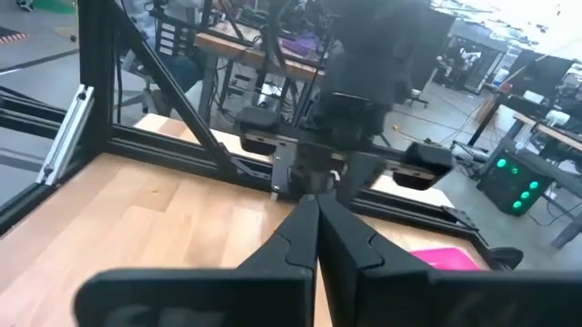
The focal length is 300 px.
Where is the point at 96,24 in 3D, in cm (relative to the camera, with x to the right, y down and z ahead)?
(-25.7, -18.3, 38.9)

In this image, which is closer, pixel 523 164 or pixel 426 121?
pixel 523 164

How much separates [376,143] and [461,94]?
5300 mm

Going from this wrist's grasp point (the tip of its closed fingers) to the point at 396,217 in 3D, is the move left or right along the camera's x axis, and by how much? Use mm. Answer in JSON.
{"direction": "right", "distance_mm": 193}

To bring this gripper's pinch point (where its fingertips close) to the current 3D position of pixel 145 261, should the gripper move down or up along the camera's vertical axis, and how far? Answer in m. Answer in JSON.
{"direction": "down", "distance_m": 0.096}

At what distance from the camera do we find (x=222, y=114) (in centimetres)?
255.7

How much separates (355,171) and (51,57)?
3340 millimetres

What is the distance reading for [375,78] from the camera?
246 mm

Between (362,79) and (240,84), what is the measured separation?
9.714 feet

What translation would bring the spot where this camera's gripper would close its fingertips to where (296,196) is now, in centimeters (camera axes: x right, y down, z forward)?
(0.1, 4.3, 40.7)

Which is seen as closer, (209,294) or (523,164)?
(209,294)

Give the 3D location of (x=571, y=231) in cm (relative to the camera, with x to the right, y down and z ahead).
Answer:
(251.4, 62.6, 261.5)

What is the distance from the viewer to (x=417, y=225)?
0.575 metres

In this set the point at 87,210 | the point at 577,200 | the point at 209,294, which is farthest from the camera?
the point at 577,200

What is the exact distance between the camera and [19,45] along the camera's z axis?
2.556 metres

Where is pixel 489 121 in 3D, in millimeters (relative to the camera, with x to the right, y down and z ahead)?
(2705, -544, 3966)

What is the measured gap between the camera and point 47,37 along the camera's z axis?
2903 mm

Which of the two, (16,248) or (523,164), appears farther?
(523,164)

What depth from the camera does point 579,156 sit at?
3059 millimetres

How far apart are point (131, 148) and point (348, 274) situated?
500 millimetres

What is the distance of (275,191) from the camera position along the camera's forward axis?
1.635 ft

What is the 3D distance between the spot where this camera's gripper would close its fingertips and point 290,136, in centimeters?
15.4

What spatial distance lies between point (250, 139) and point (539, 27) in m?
5.064

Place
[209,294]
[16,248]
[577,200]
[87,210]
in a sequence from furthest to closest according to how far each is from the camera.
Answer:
[577,200], [87,210], [16,248], [209,294]

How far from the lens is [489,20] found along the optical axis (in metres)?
4.281

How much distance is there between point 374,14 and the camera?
238 mm

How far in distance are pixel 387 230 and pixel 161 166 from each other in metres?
0.415
